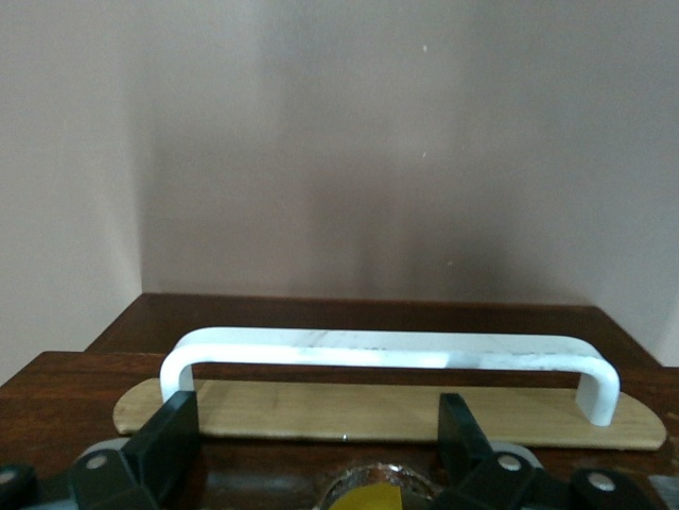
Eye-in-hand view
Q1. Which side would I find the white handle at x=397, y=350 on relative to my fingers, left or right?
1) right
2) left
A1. 1)

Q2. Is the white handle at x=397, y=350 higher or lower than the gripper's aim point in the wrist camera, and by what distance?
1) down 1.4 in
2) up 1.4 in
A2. 2)

